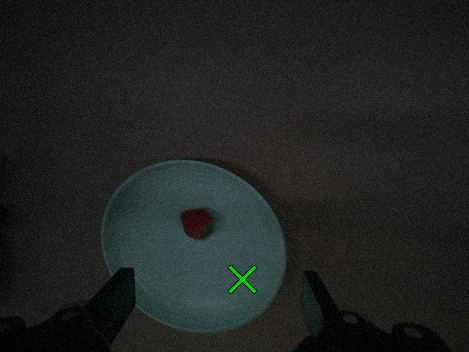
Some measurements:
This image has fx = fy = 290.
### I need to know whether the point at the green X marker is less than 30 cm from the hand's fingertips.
yes

